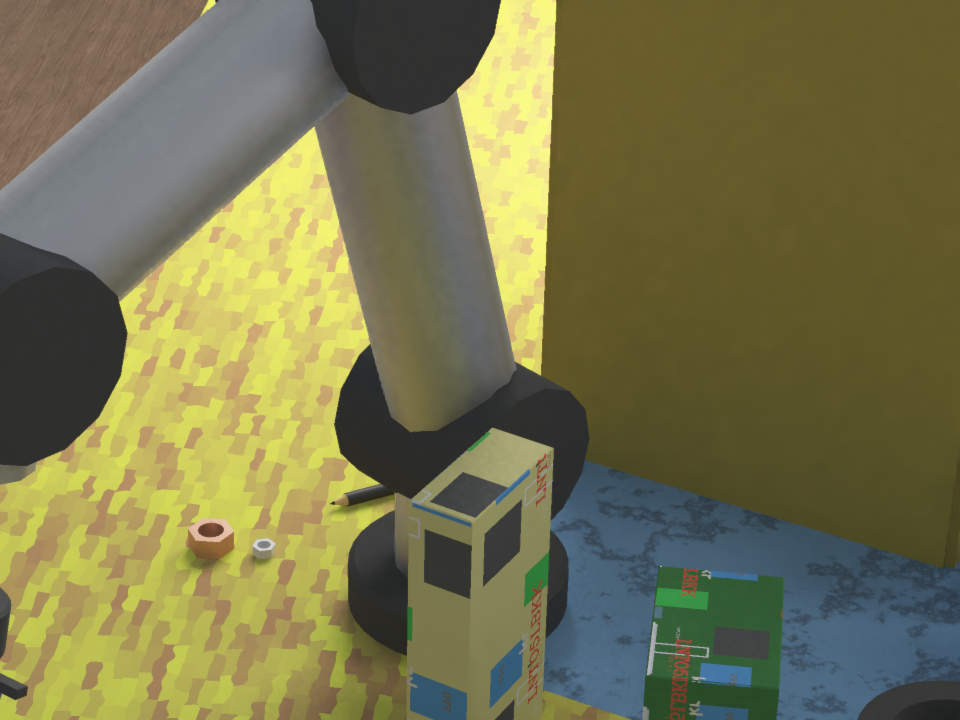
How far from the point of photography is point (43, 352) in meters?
1.276

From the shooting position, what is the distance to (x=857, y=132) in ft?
5.234

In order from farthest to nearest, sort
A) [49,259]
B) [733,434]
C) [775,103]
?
[733,434] > [775,103] > [49,259]

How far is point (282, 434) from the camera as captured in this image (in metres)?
1.827

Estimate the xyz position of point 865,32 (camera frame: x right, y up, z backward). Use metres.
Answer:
(0.226, 0.192, -1.563)

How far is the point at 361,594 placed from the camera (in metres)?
1.617

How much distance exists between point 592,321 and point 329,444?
20.6 centimetres

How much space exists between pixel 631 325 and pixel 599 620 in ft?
0.675

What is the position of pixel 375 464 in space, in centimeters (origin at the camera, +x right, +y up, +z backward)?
(-6.2, -6.2, -158.9)

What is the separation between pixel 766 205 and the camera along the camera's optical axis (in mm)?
1648

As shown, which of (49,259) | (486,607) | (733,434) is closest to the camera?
(49,259)

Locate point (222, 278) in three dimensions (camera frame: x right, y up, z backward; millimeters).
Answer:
(-195, 62, -2015)

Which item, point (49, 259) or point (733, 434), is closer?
point (49, 259)

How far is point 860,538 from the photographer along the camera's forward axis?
67.99 inches

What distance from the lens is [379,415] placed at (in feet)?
5.158

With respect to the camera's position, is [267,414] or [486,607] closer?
[486,607]

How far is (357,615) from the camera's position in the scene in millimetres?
1631

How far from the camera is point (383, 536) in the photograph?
1.661 metres

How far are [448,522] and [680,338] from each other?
0.362 meters

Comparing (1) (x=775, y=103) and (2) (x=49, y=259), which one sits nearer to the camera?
(2) (x=49, y=259)

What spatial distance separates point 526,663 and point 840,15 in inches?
16.59

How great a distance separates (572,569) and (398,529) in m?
0.137

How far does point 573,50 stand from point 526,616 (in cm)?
37.8
